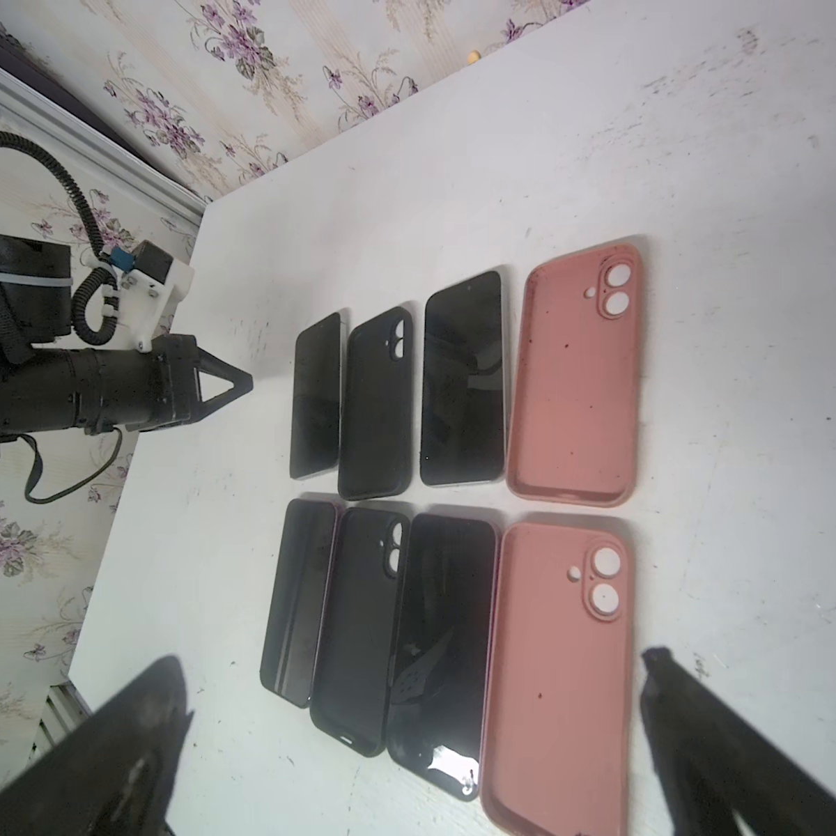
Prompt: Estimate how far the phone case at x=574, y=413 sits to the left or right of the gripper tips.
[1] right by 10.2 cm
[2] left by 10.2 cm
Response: 1

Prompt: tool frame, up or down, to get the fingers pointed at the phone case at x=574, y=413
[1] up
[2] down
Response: 2

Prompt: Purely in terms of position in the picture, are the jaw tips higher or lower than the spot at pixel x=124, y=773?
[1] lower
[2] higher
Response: 2

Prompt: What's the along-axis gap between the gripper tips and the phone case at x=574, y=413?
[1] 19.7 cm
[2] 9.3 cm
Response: 1

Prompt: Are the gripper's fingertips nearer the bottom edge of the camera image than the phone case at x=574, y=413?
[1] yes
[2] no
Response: 1

